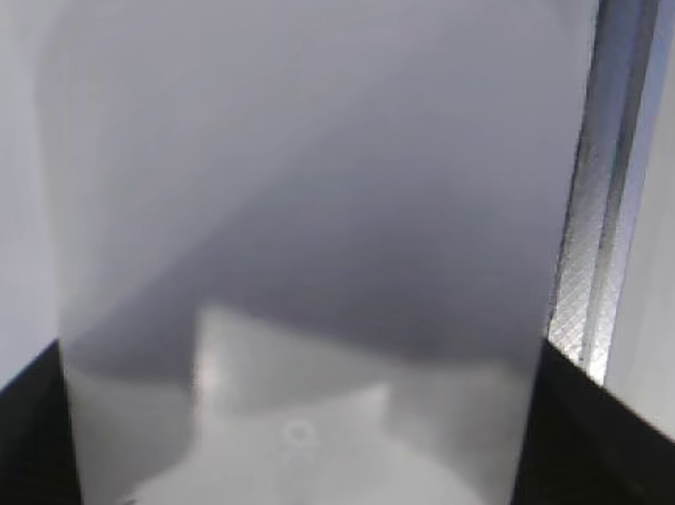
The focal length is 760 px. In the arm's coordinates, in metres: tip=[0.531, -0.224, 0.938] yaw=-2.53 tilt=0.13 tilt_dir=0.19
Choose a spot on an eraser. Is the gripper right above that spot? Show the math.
Eraser: at (300, 226)
Going straight down, the gripper lands at: (296, 370)
Gap right in the image ≈ 0.002 m
Gap up in the image ≈ 0.029 m
Image right, in the arm's axes = (cos(yaw), sin(yaw)) = (cos(-2.53), sin(-2.53)) = (-0.819, -0.574)
Image up, in the arm's axes = (-sin(yaw), cos(yaw)) = (0.574, -0.819)
Move = gap right * image right + gap up * image up = 0.002 * (-0.819, -0.574) + 0.029 * (0.574, -0.819) = (0.015, -0.025) m
New position = tip + move = (0.531, -0.224) + (0.015, -0.025) = (0.546, -0.249) m
Length of the move = sqrt(0.015^2 + (-0.025)^2) = 0.029 m
Lined up (within 0.02 m)? 0.029 >= 0.02, so no
